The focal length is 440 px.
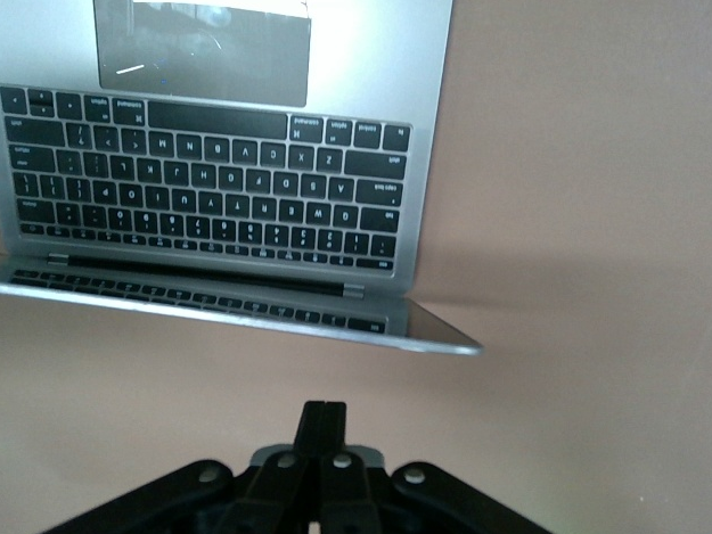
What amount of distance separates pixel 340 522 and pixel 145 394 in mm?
332

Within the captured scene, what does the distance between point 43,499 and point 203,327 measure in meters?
0.25

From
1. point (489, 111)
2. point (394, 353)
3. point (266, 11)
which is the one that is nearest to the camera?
point (266, 11)

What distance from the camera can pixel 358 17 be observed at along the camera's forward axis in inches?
10.59

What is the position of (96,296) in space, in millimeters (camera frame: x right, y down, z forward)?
(-157, 18, 265)

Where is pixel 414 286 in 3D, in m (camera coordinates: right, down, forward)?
(0.043, 0.014, 0.329)

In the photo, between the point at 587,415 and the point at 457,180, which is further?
the point at 587,415

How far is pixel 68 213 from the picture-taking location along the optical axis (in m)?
0.32

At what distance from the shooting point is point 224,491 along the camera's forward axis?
0.11 meters

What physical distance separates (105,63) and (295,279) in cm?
18.8

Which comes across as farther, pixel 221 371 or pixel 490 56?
pixel 221 371

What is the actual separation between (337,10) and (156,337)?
0.27 m

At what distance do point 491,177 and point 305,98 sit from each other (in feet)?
0.44

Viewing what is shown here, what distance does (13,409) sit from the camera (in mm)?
374

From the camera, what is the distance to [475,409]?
0.36 metres

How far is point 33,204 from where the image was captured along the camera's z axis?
12.38 inches

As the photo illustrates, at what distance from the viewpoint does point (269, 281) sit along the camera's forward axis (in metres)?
0.33

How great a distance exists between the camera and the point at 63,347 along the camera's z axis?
354 millimetres

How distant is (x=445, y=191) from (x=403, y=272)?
0.06 metres

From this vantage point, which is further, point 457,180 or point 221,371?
point 221,371

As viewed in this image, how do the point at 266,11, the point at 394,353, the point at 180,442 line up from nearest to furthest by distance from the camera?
the point at 266,11
the point at 394,353
the point at 180,442

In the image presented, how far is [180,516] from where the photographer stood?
0.10 metres

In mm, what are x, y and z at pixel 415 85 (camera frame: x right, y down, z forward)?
(38, -115, 280)
